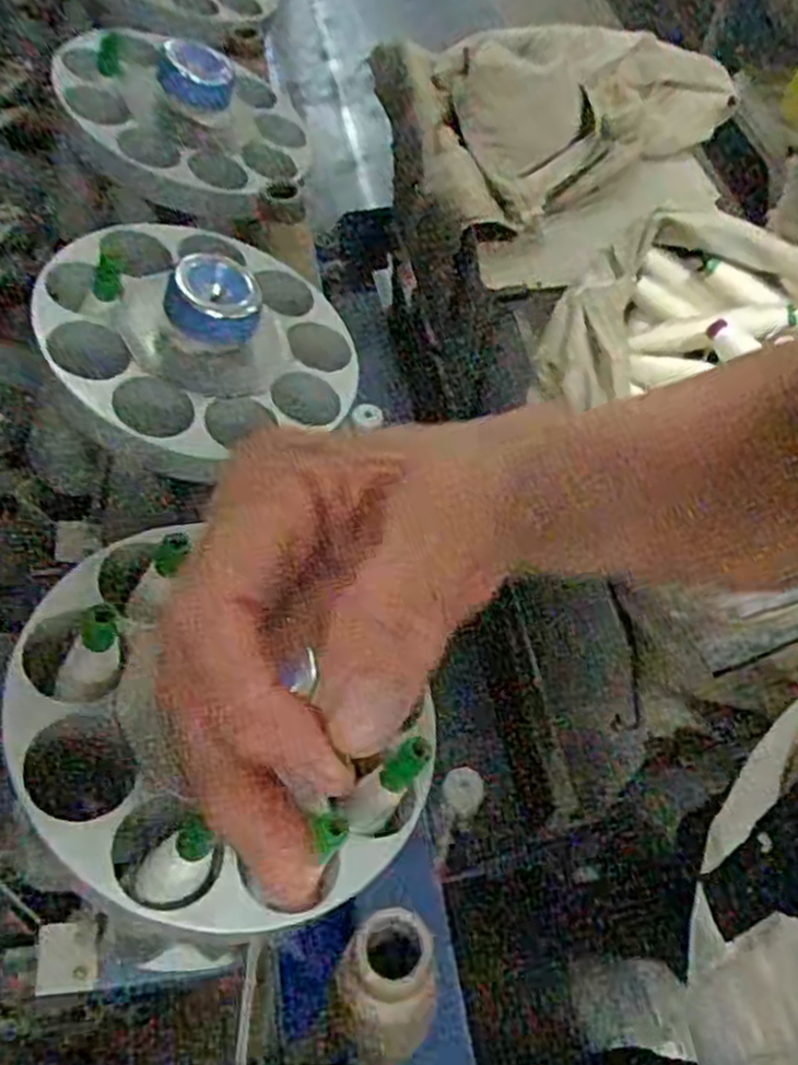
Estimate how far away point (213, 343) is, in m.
0.599
